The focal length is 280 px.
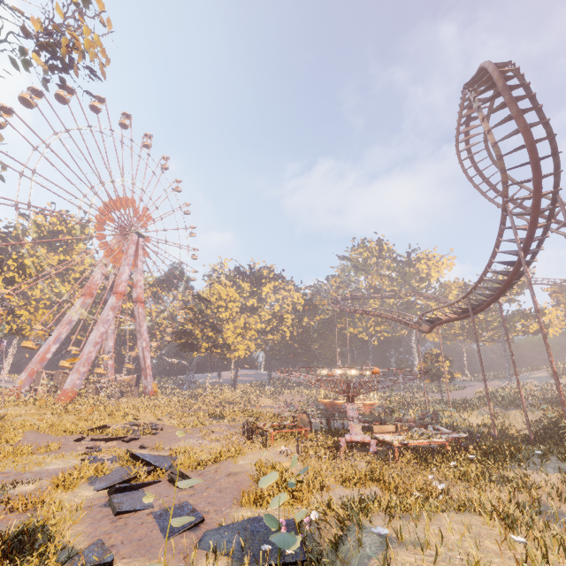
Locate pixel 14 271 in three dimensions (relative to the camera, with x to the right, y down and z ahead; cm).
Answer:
(-3749, -167, 3953)

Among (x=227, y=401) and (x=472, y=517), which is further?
(x=227, y=401)

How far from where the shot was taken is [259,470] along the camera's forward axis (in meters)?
10.2

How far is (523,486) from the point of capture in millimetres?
9008

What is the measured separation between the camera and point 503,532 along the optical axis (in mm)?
5453

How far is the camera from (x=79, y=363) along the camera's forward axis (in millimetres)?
35562

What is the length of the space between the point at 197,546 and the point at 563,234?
90.8 ft

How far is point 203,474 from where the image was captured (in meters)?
10.8

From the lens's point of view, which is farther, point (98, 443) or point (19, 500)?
point (98, 443)

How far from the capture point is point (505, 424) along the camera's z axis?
27500 millimetres

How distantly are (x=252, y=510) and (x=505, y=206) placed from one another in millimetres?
18245

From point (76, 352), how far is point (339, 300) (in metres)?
44.4

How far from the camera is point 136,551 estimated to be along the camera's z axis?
598 centimetres

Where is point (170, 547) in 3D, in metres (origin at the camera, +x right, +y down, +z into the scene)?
(-2.45, 5.75, 6.14)

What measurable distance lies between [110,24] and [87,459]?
75.3 ft

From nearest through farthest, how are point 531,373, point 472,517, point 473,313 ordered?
point 472,517 → point 473,313 → point 531,373

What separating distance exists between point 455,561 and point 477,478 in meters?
7.02

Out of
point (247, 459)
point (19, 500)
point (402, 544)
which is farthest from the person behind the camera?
point (247, 459)

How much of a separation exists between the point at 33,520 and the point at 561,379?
6273 cm

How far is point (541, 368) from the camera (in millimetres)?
57312

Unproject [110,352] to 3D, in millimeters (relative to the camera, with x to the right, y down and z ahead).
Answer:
(-29308, 11829, 48219)

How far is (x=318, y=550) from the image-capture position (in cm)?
594

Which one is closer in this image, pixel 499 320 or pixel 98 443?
pixel 98 443
